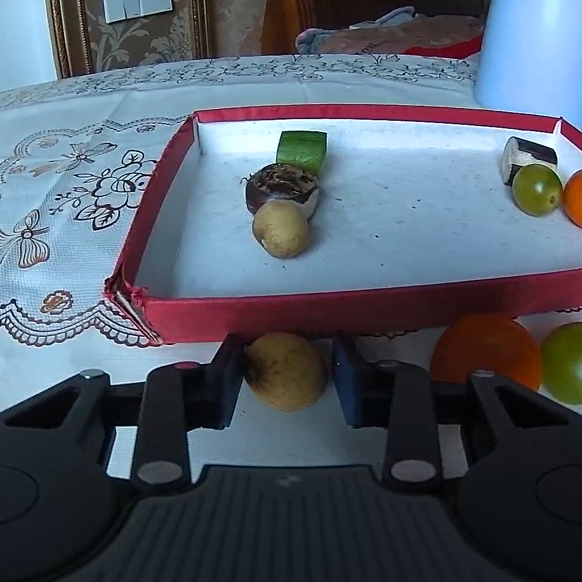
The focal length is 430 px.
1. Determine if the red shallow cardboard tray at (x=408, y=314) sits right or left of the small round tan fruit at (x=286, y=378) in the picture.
right
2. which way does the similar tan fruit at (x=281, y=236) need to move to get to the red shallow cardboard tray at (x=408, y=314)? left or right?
right
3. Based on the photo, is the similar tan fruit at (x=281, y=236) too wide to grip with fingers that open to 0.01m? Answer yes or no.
Yes.
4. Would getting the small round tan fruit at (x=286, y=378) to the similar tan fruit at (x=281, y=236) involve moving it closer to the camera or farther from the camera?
farther
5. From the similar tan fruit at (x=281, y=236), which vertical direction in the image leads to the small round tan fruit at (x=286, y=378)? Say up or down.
down
